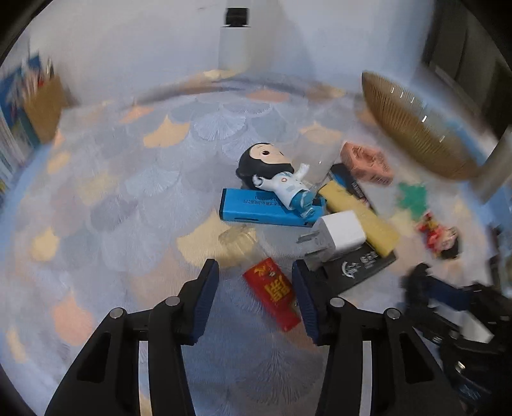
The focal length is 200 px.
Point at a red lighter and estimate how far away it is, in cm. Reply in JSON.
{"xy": [272, 293], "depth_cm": 11.2}
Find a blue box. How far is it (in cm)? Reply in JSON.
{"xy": [262, 208], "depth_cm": 13.9}
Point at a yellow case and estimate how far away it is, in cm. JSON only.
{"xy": [362, 218], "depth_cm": 13.1}
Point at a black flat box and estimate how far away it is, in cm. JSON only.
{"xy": [358, 266], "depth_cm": 11.9}
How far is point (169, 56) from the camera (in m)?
0.235
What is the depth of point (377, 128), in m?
0.250
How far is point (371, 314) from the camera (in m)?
0.062
